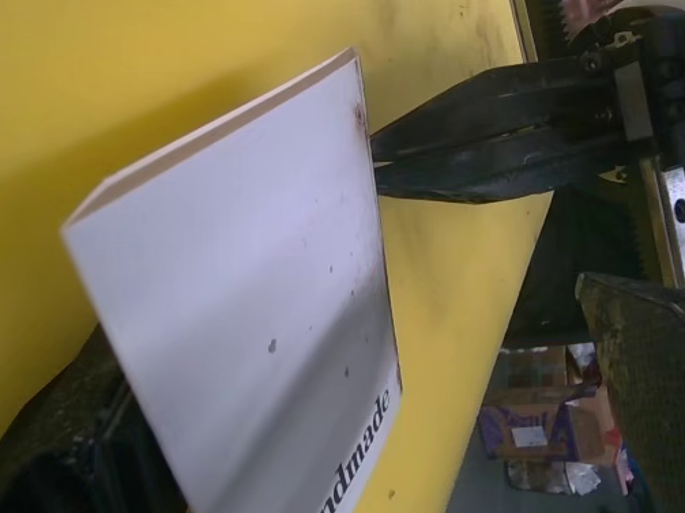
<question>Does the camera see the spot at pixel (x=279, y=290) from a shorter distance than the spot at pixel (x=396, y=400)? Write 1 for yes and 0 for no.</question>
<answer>1</answer>
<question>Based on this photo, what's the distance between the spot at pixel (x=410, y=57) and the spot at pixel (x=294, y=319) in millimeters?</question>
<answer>It comes to 141 millimeters.</answer>
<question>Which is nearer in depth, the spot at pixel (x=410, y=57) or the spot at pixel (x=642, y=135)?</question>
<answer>Going with the spot at pixel (x=642, y=135).</answer>
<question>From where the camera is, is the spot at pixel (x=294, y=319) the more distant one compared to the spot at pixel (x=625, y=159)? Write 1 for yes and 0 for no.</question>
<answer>0</answer>
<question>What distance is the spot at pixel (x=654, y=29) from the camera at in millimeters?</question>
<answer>I'd say 123 millimeters.</answer>
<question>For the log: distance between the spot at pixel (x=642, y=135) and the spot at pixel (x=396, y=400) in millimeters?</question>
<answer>About 89 millimeters apart.</answer>
